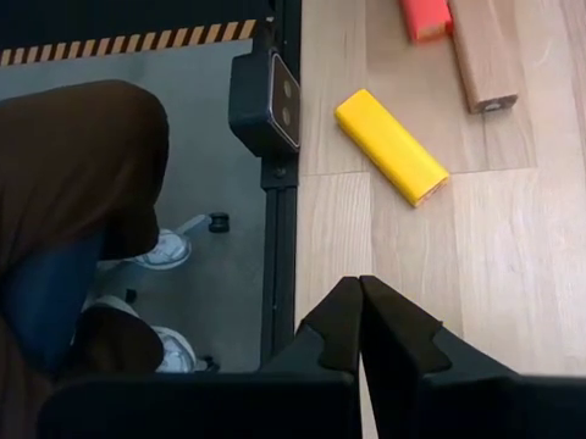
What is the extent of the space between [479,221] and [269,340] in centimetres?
13.5

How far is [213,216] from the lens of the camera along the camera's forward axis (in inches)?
42.21

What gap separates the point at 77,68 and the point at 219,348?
1105 mm

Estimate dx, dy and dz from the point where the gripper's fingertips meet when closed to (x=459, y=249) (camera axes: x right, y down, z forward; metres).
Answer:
(0.072, -0.003, 0.100)

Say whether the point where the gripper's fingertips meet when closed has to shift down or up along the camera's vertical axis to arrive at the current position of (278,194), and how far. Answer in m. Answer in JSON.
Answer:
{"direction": "up", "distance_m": 0.035}

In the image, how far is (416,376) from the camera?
5.8 centimetres

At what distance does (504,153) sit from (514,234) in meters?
0.047

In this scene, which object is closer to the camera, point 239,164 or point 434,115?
point 434,115

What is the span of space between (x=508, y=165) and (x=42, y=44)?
6.021 ft

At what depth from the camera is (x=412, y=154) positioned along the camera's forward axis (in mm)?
213

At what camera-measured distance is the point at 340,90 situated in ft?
0.826

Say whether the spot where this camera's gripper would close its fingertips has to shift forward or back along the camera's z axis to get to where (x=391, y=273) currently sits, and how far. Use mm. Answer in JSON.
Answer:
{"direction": "forward", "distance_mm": 107}

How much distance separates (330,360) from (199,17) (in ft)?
5.029

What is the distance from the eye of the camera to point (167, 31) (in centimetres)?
138.8

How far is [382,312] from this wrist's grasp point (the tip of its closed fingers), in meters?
0.029

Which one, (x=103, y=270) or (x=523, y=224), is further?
(x=103, y=270)

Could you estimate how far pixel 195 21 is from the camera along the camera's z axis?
4.494 feet

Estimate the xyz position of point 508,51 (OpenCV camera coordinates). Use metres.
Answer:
(0.130, -0.101, 0.227)

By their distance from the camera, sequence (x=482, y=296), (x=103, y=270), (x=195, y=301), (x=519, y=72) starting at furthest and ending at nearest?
(x=103, y=270), (x=195, y=301), (x=519, y=72), (x=482, y=296)

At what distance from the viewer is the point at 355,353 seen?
63 mm

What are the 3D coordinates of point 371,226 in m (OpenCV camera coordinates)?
(0.046, 0.004, 0.225)

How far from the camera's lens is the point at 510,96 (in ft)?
0.691

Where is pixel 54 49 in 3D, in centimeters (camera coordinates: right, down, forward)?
(-88.7, -63.6, 153.5)

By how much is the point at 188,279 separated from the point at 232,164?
1.125ft

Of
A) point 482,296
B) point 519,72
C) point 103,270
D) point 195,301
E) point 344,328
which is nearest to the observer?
point 344,328

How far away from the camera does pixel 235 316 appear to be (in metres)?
1.020
